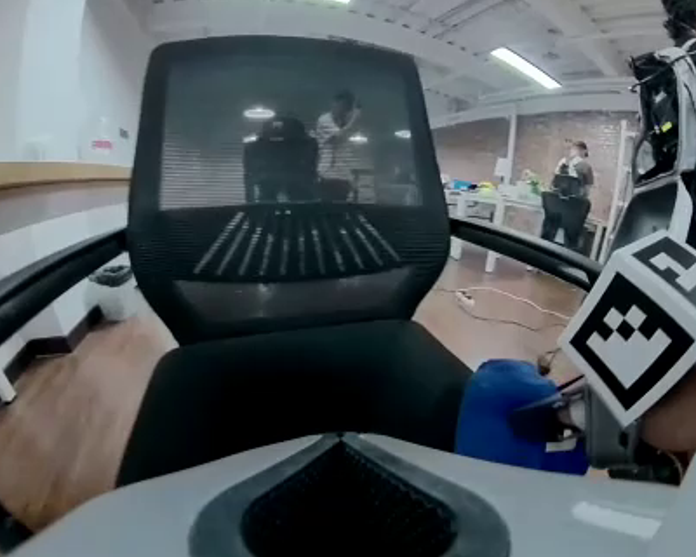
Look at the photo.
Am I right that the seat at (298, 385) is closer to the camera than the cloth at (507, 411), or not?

no

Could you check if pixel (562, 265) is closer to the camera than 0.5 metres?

yes

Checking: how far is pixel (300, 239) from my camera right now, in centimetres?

Close to 39.4 centimetres.

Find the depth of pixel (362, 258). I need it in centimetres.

It's roughly 42.4 centimetres from the lens.

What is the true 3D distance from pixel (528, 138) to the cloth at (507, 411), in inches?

Looks like 210.2 inches.

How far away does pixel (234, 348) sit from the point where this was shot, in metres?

Pixel (234, 348) sits about 0.393 metres away.

